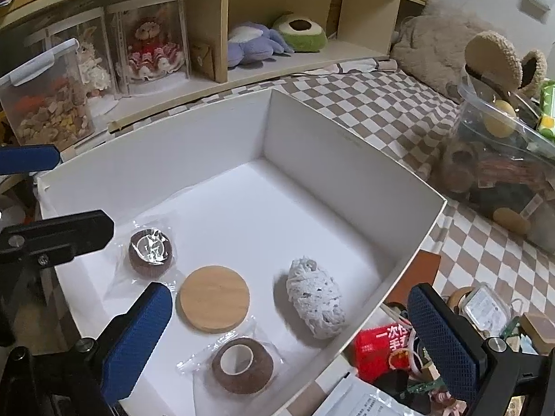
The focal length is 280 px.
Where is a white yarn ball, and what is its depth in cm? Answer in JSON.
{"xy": [312, 290], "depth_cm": 24.3}
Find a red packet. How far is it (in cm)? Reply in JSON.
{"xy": [372, 345], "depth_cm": 23.4}
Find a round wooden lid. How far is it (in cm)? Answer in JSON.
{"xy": [215, 294], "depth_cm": 24.8}
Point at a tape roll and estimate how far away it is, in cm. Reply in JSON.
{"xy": [242, 365], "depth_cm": 19.2}
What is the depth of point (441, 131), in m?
0.605
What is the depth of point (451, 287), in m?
0.319
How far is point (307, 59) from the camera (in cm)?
71.1
